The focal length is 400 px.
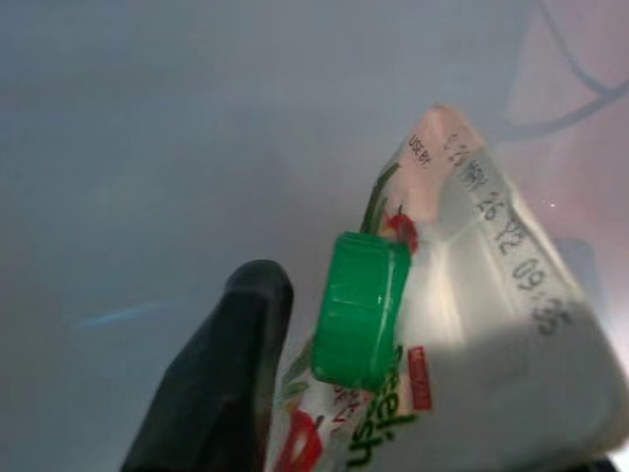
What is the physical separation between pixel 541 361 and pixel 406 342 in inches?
0.92

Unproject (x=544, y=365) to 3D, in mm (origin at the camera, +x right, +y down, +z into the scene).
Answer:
(40, 22, 70)

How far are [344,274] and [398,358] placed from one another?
0.72 inches

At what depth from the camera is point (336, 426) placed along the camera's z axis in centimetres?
7.6

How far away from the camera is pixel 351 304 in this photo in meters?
0.073

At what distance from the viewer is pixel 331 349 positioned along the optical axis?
0.075 m

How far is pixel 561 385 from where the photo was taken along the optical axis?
0.221 ft

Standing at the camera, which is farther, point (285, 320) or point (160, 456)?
point (285, 320)

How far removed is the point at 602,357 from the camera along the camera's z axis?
67 millimetres

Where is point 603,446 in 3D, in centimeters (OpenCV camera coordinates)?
(4.3, 3.2, 6.1)

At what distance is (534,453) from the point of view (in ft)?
0.209

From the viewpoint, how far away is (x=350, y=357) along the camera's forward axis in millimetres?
74

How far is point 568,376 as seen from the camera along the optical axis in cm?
6.7

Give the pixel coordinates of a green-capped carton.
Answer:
[441,324]

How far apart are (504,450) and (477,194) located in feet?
0.147

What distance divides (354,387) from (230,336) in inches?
1.06
